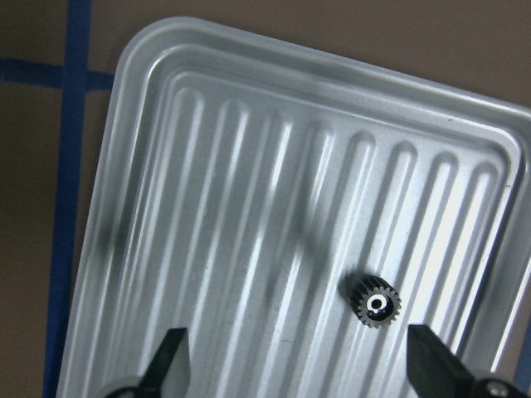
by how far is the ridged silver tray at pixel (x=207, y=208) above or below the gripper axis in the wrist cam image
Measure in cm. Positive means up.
5.1
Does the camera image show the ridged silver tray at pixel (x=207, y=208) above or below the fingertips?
Above
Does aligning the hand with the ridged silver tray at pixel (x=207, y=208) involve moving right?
No
